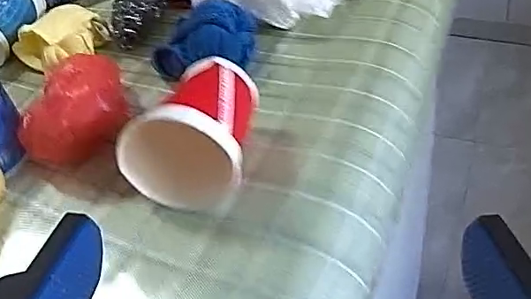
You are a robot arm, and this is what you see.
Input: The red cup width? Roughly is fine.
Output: 6 centimetres
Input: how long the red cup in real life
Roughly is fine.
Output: 10 centimetres
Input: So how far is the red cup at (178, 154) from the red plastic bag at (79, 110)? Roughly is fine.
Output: 8 centimetres
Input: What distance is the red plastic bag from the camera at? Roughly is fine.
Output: 33 centimetres
